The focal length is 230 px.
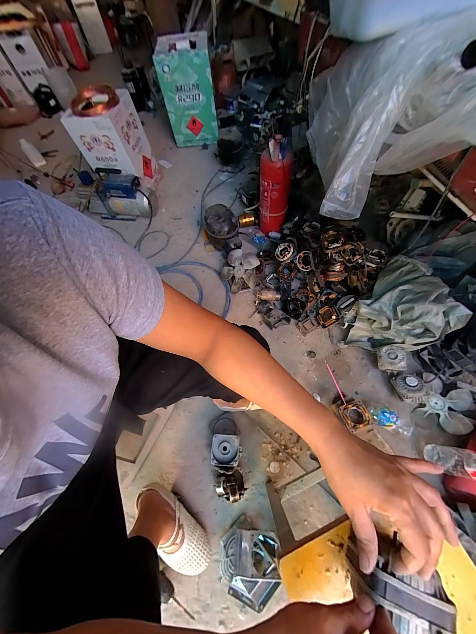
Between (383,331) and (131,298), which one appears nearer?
(131,298)

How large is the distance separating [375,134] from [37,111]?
250.1 centimetres

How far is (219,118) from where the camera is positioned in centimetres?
163.9

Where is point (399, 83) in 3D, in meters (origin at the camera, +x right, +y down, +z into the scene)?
(0.315, -0.457, 0.447)

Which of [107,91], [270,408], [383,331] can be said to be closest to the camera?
[270,408]

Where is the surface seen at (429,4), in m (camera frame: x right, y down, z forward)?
(0.368, -0.600, 0.439)

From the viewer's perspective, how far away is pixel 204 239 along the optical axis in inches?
45.39

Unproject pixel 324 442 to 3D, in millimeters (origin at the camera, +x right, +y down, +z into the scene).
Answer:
(101, 147, 267)

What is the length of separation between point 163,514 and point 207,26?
2.789 meters

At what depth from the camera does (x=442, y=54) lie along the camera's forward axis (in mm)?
390

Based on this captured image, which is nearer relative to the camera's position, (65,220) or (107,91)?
(65,220)

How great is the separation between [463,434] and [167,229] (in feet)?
4.745

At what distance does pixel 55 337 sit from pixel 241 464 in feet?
2.365

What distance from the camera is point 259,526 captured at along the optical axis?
65.2 cm

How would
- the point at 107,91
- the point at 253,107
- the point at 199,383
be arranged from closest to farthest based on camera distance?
1. the point at 199,383
2. the point at 107,91
3. the point at 253,107

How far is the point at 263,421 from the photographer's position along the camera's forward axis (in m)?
0.784

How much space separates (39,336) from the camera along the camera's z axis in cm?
17.6

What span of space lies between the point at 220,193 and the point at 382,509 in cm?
144.8

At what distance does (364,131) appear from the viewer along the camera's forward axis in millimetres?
506

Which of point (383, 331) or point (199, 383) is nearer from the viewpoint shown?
point (199, 383)

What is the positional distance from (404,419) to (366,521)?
654 mm

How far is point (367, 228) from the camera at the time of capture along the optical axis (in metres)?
1.149

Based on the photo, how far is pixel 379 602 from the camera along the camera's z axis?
0.748 feet
